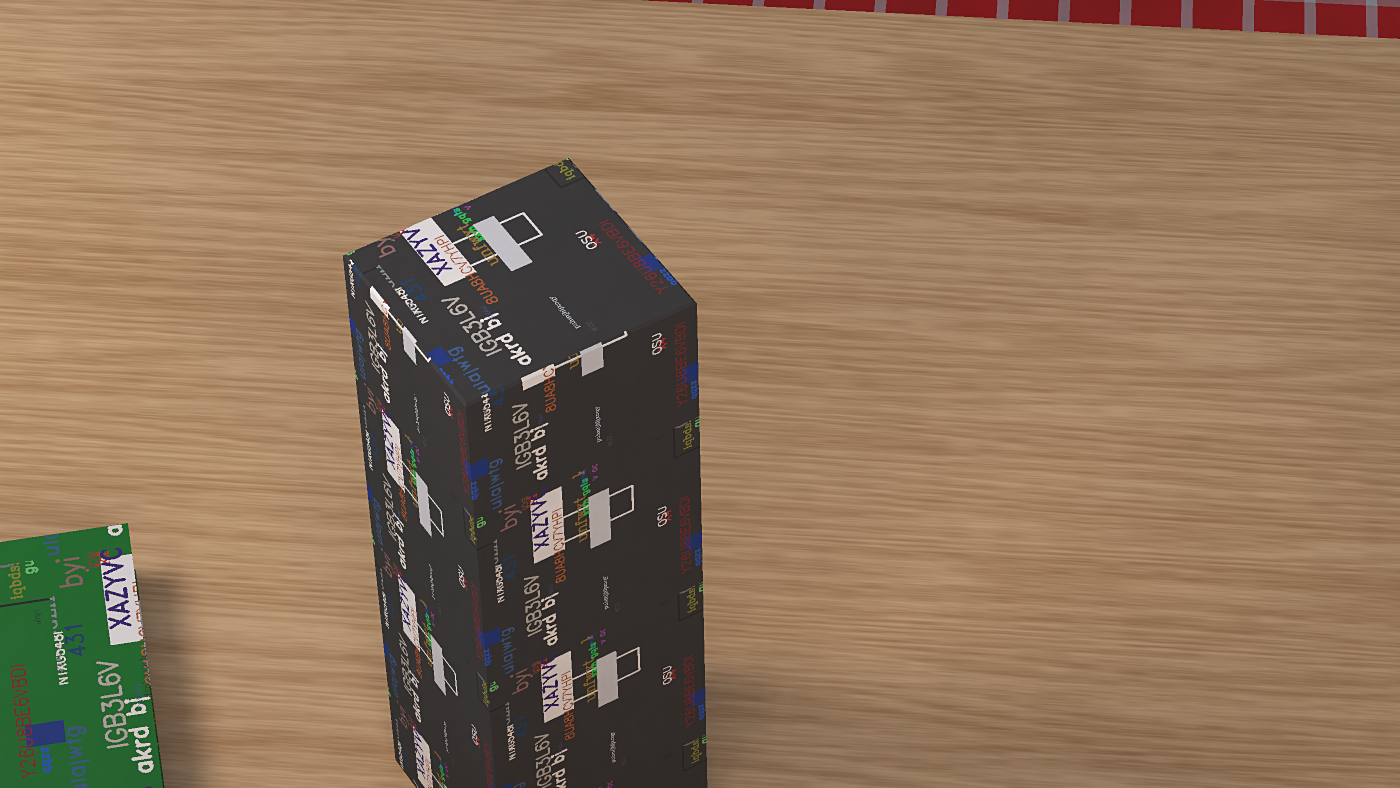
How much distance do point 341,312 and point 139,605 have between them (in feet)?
0.48

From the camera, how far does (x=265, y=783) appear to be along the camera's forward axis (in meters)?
1.36

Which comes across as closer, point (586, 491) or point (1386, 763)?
point (586, 491)

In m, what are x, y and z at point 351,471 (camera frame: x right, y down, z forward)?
(-0.116, 0.026, 1.446)

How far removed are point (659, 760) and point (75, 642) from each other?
0.19 metres

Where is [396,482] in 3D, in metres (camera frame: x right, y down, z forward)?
(-0.087, 0.025, 1.240)

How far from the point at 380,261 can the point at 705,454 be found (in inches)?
10.82

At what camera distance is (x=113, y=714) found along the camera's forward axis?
1.34 m

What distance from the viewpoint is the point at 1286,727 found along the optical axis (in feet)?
4.48

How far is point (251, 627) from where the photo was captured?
1400mm

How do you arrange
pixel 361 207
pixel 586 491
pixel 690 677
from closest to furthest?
pixel 586 491, pixel 690 677, pixel 361 207

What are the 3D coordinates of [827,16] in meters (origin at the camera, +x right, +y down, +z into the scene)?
(0.047, -0.139, 1.600)

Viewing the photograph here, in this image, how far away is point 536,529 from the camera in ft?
3.97

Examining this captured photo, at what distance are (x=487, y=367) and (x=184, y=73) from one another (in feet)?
1.48

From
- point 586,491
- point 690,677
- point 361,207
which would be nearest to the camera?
point 586,491

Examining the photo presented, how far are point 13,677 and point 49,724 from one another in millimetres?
23

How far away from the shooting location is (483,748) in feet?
4.17

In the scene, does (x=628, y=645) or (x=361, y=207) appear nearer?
(x=628, y=645)

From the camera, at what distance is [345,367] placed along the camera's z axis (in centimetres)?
148.0

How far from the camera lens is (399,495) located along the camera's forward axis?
4.078 feet

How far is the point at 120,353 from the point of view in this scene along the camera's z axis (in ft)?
4.88

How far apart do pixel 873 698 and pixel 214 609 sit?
216 millimetres
